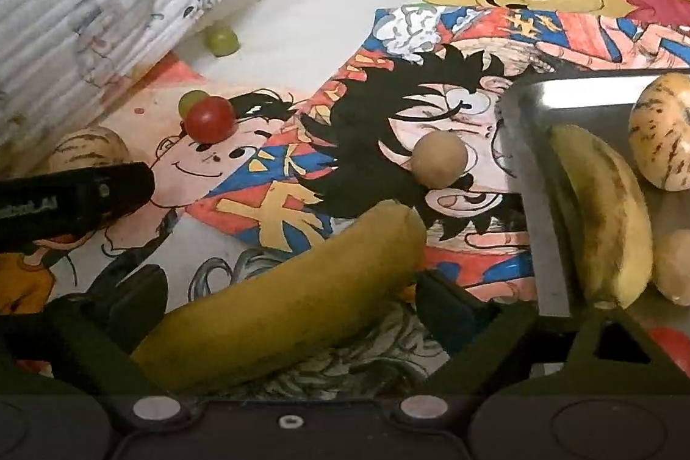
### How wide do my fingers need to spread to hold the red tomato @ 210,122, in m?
0.033

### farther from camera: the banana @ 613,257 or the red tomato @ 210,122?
red tomato

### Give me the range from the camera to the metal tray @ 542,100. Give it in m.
0.238

